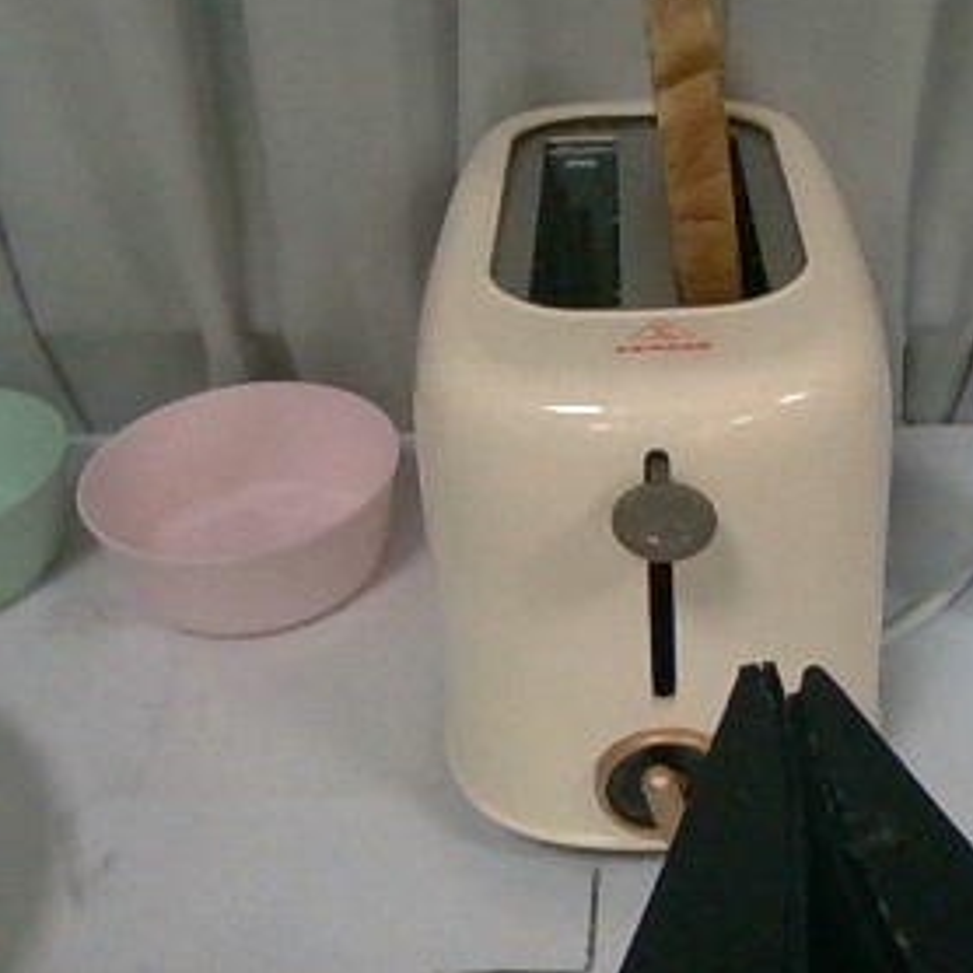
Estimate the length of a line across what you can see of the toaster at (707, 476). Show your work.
True span ≈ 11.8 cm
Opposite edges: (421, 476), (887, 476)
Apparent span = 887 - 421 = 466 px
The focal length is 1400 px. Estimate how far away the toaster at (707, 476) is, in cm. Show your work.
Distance = focal length * true span / apparent span = 1400 * 11.8 / 466 = 35.5 cm
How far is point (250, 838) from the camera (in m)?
0.418
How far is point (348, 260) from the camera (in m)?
0.535
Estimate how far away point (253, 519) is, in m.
0.551
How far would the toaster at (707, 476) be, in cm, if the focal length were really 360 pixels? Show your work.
Distance = focal length * true span / apparent span = 360 * 11.8 / 466 = 9.1 cm
